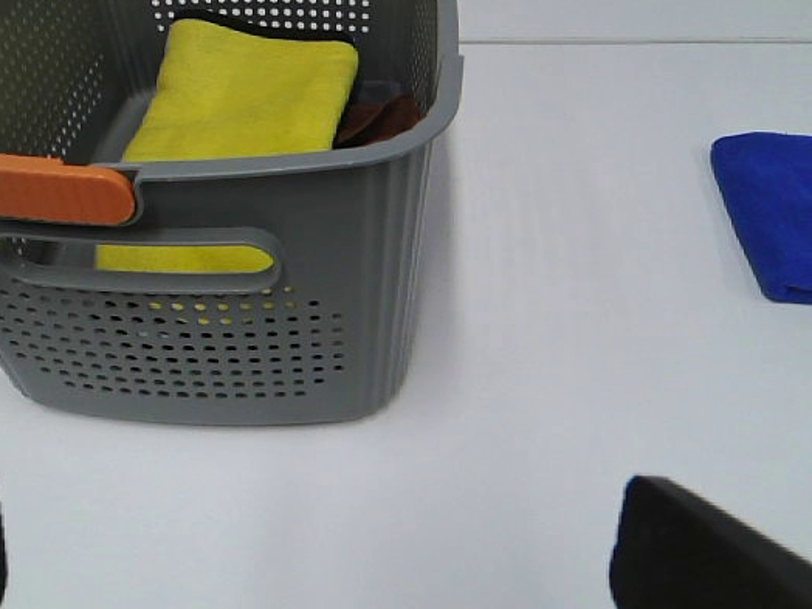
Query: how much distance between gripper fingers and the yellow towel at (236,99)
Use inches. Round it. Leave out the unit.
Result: 17
